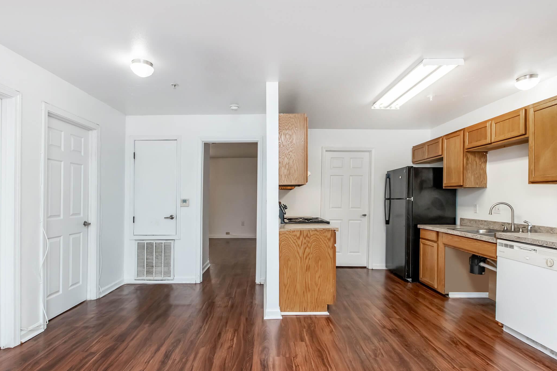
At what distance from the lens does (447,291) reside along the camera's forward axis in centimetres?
367

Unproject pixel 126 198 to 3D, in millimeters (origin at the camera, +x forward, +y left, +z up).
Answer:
(4079, 2140, -185)

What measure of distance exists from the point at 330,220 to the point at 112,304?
3427 millimetres

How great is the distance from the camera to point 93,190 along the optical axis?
3.38m

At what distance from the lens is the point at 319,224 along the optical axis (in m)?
3.32

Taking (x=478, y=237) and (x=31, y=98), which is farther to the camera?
(x=478, y=237)

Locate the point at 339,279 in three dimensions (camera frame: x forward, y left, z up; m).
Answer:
(4.35, -0.90, -1.40)

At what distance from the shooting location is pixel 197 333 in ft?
8.42

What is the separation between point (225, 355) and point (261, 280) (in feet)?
6.47

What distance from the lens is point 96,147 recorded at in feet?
11.2

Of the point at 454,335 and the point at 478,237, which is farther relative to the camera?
the point at 478,237

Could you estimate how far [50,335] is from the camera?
8.06 ft

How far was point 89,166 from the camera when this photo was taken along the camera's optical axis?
336 cm

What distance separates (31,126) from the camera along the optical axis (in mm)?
2485

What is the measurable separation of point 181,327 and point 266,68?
8.19ft

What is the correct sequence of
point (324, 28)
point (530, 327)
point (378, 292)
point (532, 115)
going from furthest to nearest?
point (378, 292) → point (532, 115) → point (530, 327) → point (324, 28)

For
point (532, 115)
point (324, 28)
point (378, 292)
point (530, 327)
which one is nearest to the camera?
point (324, 28)

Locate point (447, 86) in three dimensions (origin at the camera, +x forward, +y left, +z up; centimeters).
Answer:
(312, -172, 101)

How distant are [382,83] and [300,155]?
1085mm

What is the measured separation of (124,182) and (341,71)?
3202 mm

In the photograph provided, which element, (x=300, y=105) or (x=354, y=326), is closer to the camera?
(x=354, y=326)

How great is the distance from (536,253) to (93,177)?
4.38 metres

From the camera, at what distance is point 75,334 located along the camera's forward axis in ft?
8.16
